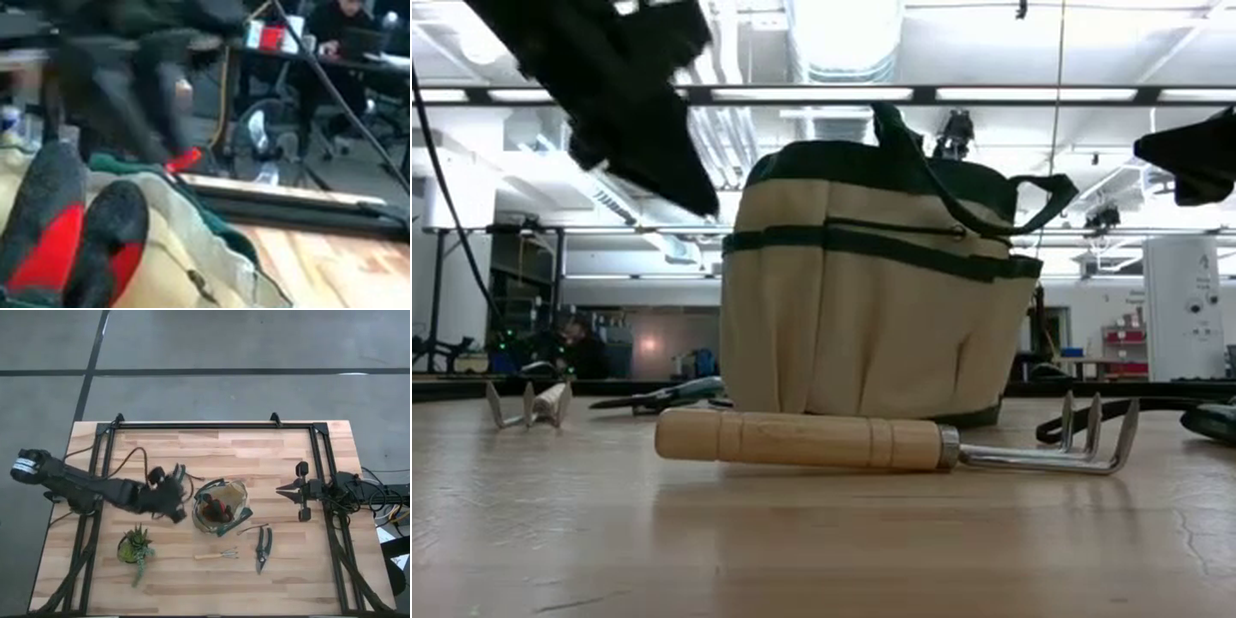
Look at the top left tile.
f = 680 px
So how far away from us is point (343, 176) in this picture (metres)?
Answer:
Roughly 4.335 metres.
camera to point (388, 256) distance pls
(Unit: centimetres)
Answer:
Roughly 74.6 centimetres.
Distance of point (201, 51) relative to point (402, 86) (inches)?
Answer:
164.2 inches or so.
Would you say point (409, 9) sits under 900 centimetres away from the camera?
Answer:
yes
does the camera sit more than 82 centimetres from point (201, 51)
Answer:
no
